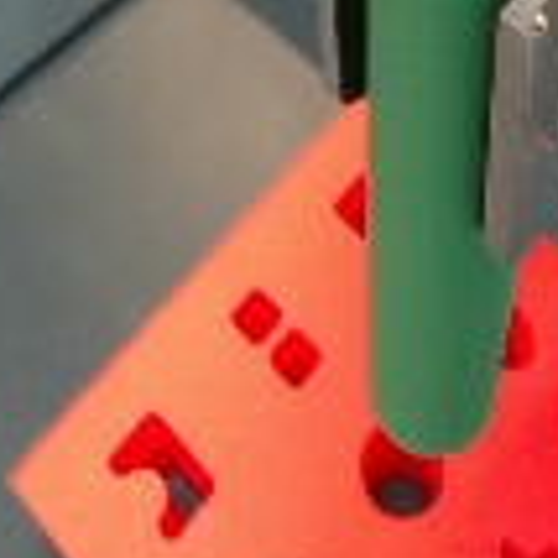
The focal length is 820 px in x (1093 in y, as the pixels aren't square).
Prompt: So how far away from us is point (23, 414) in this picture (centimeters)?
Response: Approx. 42.8 cm.

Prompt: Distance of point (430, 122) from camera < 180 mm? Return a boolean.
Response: True

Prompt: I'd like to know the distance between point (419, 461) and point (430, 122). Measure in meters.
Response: Approx. 0.247 m.

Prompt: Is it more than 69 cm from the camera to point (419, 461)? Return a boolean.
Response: False

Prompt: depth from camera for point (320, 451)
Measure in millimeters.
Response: Approx. 351 mm.

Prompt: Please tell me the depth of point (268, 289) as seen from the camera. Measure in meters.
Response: Approx. 0.387 m.

